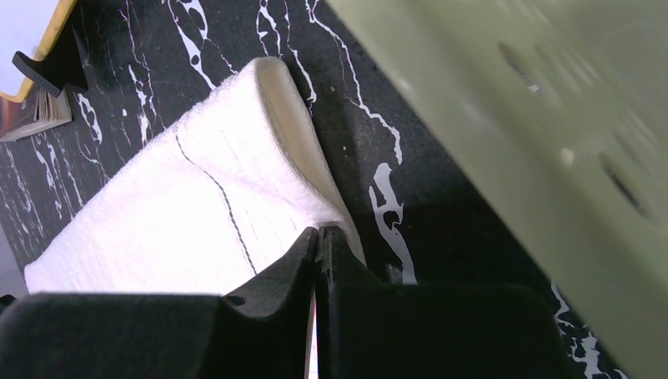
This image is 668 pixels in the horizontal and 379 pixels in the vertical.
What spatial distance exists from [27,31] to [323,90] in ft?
0.693

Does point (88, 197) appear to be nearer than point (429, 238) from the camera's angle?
No

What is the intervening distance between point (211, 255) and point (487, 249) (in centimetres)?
15.6

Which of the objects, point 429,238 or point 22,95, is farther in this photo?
point 22,95

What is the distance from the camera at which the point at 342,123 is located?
0.456ft

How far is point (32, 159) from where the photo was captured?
0.421 m

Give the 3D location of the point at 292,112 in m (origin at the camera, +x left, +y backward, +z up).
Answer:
(0.017, -0.146, 0.031)

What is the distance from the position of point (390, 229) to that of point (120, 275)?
0.275 m

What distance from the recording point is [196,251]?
0.222m

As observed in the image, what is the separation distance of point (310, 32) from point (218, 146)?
66 millimetres

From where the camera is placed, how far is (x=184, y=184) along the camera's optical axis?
0.207 metres

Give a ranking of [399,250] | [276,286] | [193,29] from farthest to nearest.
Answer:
[193,29]
[399,250]
[276,286]

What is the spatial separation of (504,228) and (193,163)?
0.495 feet

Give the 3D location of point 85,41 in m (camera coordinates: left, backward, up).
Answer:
(0.176, -0.257, 0.105)

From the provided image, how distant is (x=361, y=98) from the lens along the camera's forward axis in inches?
5.16

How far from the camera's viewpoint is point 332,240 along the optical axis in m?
0.122

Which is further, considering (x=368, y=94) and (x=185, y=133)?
(x=185, y=133)

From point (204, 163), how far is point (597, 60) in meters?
0.161

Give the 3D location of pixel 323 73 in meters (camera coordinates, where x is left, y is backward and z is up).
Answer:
(0.004, -0.139, 0.044)

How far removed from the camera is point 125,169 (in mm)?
240

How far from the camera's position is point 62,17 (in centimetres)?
20.9

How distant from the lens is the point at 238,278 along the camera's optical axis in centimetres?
20.1

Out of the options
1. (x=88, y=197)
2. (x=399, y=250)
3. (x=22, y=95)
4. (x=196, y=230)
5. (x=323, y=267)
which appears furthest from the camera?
(x=88, y=197)
